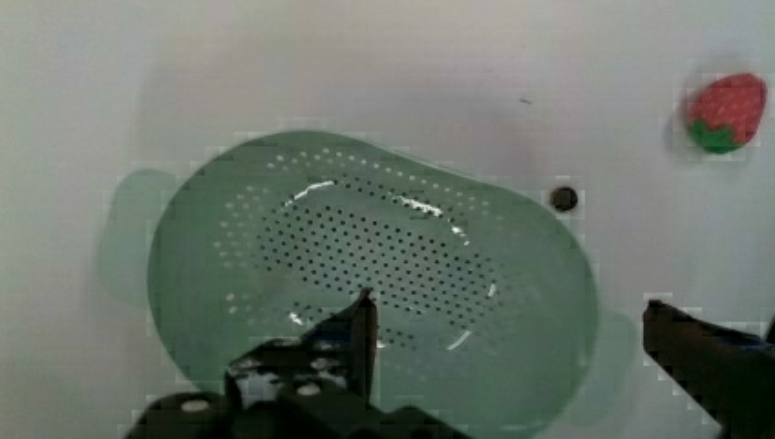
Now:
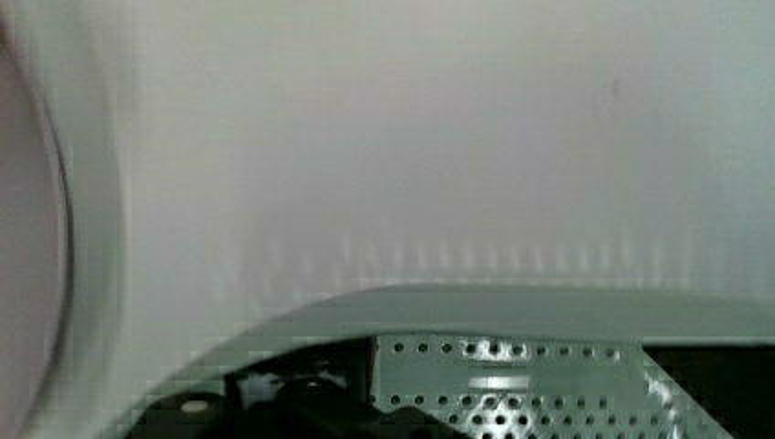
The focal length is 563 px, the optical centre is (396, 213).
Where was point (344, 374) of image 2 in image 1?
on the gripper
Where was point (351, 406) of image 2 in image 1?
on the gripper
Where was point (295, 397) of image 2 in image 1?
on the gripper
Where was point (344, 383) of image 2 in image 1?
on the gripper
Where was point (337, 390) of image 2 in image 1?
on the gripper
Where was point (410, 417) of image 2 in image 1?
on the gripper
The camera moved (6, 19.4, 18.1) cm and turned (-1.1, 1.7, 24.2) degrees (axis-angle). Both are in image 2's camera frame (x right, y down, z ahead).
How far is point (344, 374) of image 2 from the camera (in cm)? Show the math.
In image 1: it moves with the camera, so can't triangulate
Depth ≈ 11.3 cm
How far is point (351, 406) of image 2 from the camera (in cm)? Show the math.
In image 1: it moves with the camera, so can't triangulate
Depth ≈ 9.8 cm
